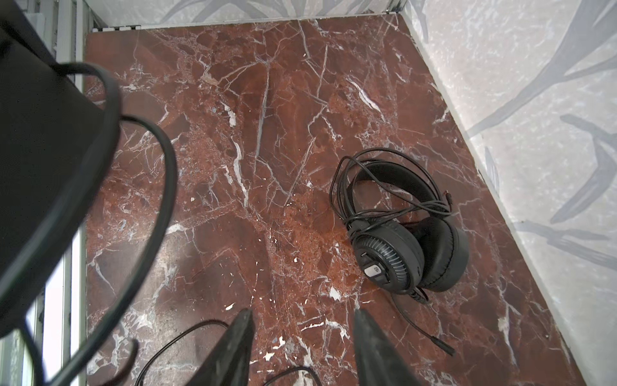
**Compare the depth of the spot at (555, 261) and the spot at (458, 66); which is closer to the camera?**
the spot at (555, 261)

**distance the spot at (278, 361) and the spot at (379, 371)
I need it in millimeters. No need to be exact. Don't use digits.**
three hundred millimetres

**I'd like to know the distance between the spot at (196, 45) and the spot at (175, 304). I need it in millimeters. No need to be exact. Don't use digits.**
four hundred fifty-two millimetres

